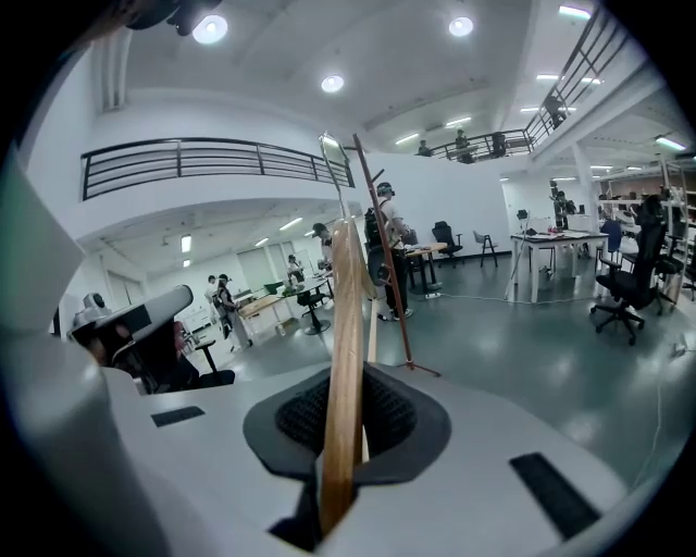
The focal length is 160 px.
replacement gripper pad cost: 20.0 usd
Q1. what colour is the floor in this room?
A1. greyish green

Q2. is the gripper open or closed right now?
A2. it's closed around the thing it's holding.

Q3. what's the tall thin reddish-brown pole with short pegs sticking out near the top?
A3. a coat stand

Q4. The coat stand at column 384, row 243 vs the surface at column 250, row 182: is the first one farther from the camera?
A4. Nope.

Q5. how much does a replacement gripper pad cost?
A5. a replacement gripper pad costs 20.0 usd.

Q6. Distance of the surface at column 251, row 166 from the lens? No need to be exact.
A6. 2.7 meters.

